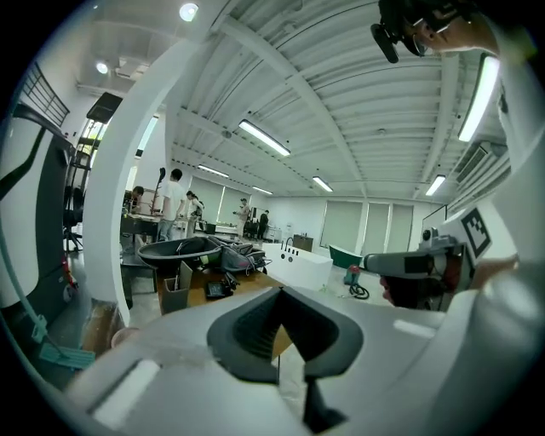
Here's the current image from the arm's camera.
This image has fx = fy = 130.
- est. distance the spot at pixel 391,258 to the spot at pixel 271,266 (meters): 2.63
- est. distance the spot at pixel 197,247 to the spot at pixel 375,279 (meters): 4.28
- est. distance the spot at pixel 377,214 to the spot at pixel 180,283 (meters): 5.21
- the spot at pixel 197,247 vs the spot at pixel 347,167 nearer: spot at pixel 197,247
- measured depth of the spot at pixel 375,279 (meters): 2.93
- depth reading for the spot at pixel 271,266 (meters): 2.58
